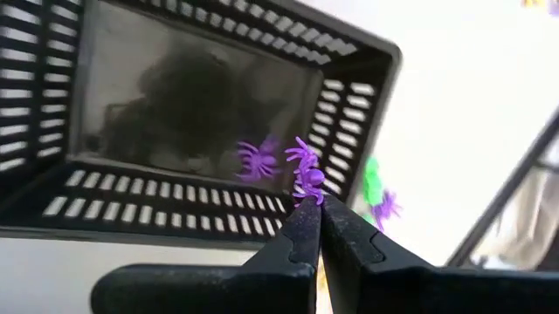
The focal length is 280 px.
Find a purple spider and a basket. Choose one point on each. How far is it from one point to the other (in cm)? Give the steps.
Purple spider: pixel (387, 208), depth ≈ 24.8 cm
Basket: pixel (80, 195), depth ≈ 13.4 cm
Offset in the image plane ≈ 19.0 cm
Depth offset = 24.8 − 13.4 = 11.4 cm
Distance = √(offset in the image plane² + depth offset²) = √(19.0² + 11.4²) = 22.2 cm
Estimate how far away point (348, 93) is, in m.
0.163
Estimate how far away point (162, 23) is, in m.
0.148
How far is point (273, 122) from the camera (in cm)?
18.5
